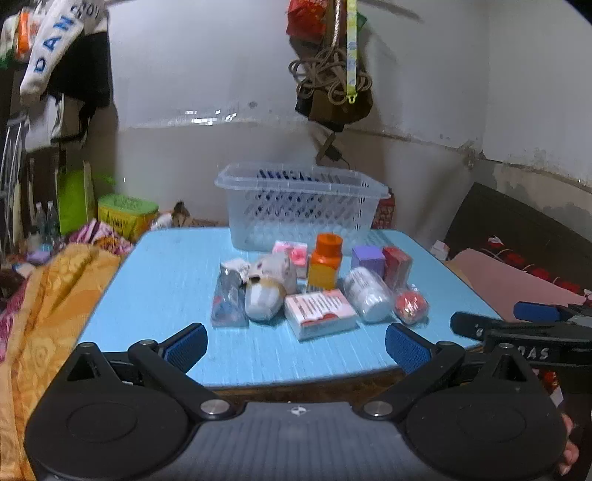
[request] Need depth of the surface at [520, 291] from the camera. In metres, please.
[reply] The surface at [520, 291] sits about 0.678 metres away.
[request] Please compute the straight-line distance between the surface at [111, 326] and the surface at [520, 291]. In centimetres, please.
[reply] They're about 103.8 centimetres apart.
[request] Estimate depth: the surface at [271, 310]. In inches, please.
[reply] It's 11.4 inches away.
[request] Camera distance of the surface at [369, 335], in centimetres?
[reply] Looks like 30.1 centimetres.
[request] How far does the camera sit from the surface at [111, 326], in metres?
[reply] 0.262 metres or so.
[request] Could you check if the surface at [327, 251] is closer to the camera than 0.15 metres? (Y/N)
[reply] N.
